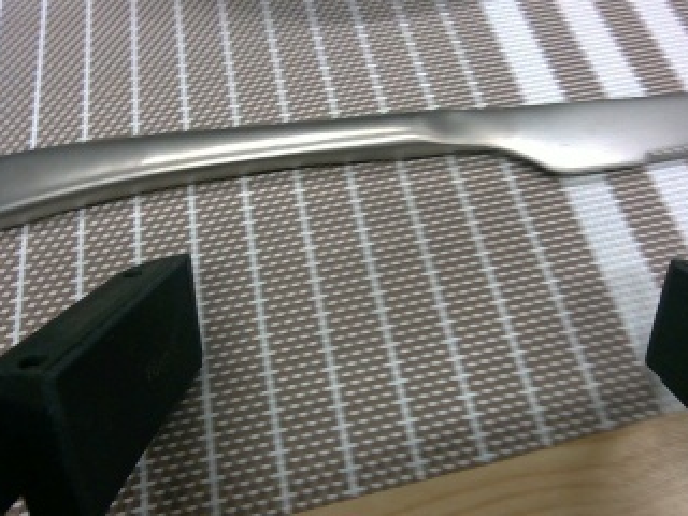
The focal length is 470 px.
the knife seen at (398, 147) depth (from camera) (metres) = 0.113
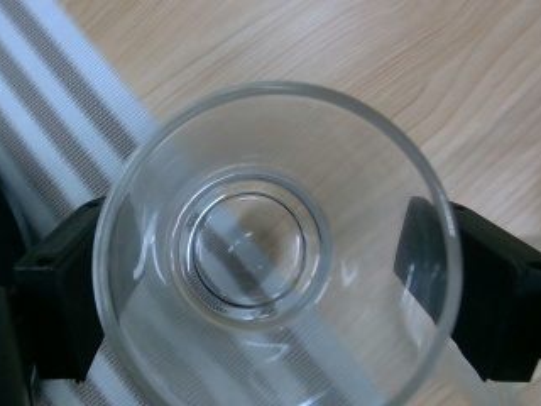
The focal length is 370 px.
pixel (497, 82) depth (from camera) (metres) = 0.191
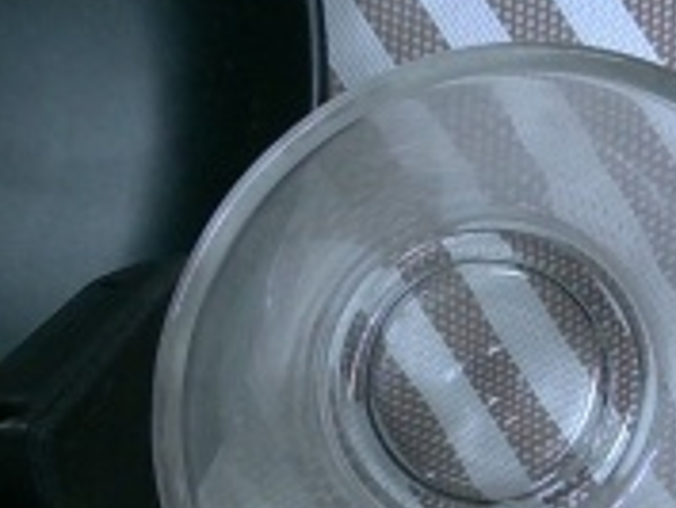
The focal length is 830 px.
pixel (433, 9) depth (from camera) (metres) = 0.171
